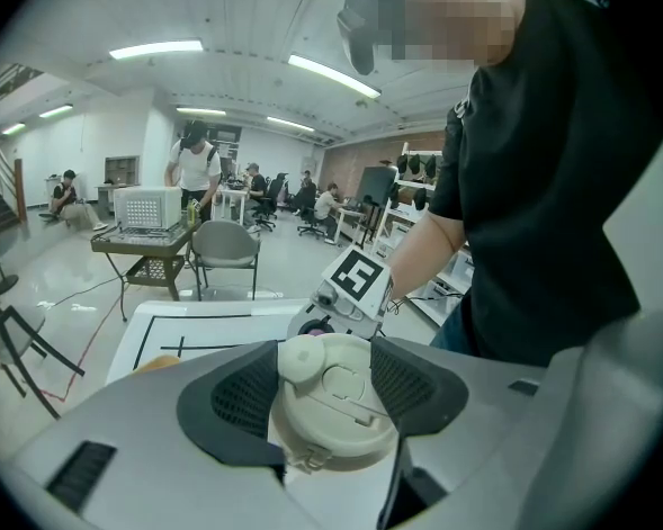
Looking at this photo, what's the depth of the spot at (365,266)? Estimated at 0.216 meters.
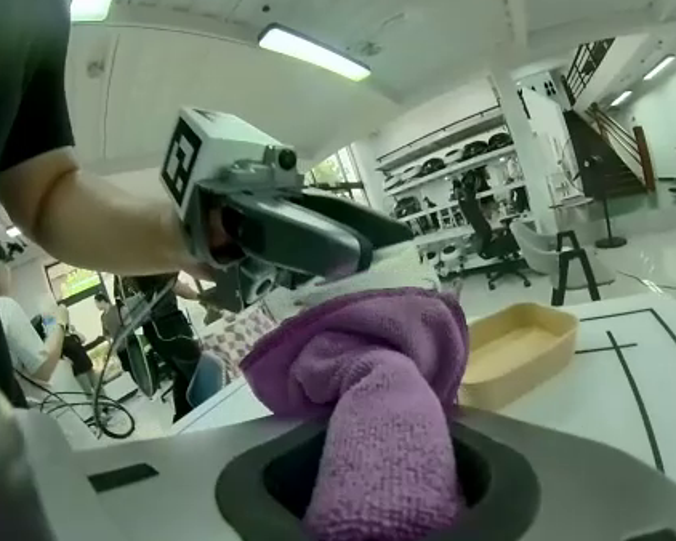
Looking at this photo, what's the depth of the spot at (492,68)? Estimated at 2.307 meters.
